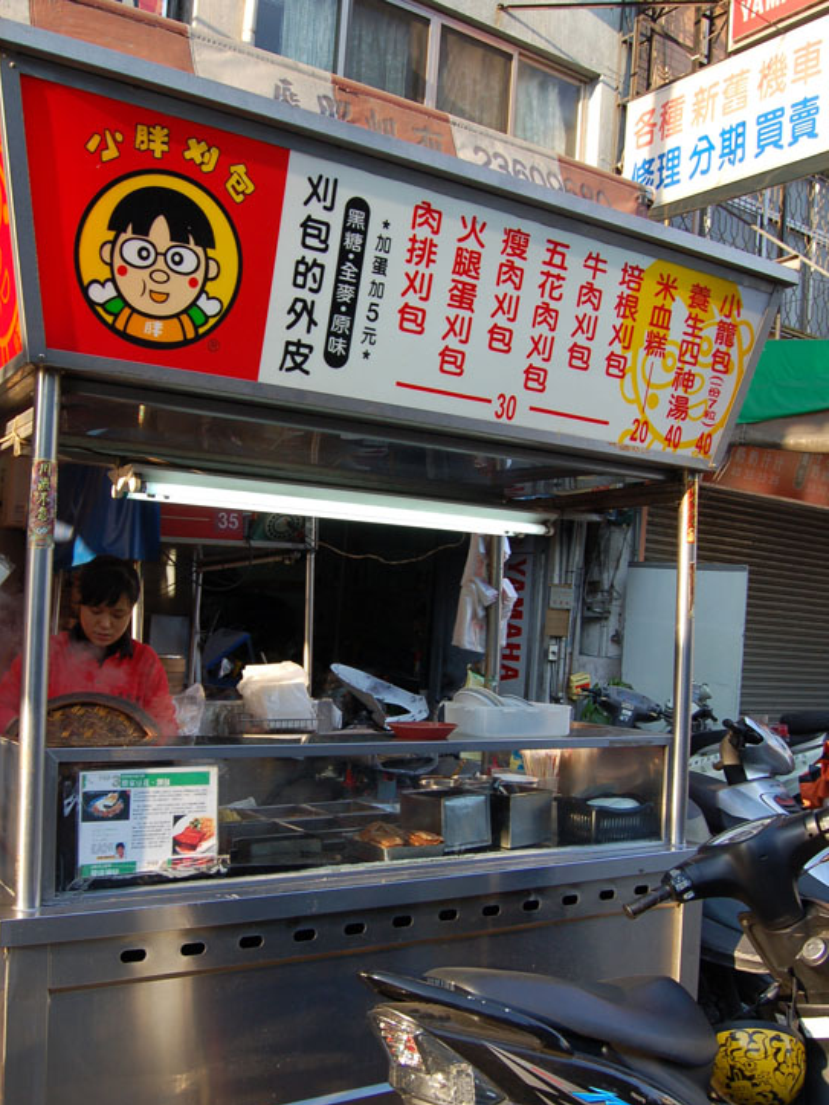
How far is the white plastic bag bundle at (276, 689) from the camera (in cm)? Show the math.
Endpoints: (238, 691), (309, 691)
Real size ≈ 30.0 cm
Apparent size = 309 - 238 = 71 px
Focal length ≈ 1030 px
Depth = focal length * real size / apparent size = 1030 * 30.0 / 71 = 435.2 cm
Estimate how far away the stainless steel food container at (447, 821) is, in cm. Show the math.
Endpoints: (401, 820), (491, 820)
Real size ≈ 31.7 cm
Apparent size = 491 - 401 = 90 px
Depth = focal length * real size / apparent size = 1030 * 31.7 / 90 = 362.8 cm
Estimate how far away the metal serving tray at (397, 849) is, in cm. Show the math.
Endpoints: (353, 848), (444, 847)
Real size ≈ 29.9 cm
Apparent size = sqrt((444 - 353)^2 + (848 - 847)^2) = 91 px
Depth = focal length * real size / apparent size = 1030 * 29.9 / 91 = 338.4 cm
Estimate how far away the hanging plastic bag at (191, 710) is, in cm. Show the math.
Endpoints: (191, 685), (197, 736)
Real size ≈ 21.9 cm
Apparent size = sqrt((197 - 191)^2 + (736 - 685)^2) = 51 px
Depth = focal length * real size / apparent size = 1030 * 21.9 / 51 = 442.3 cm
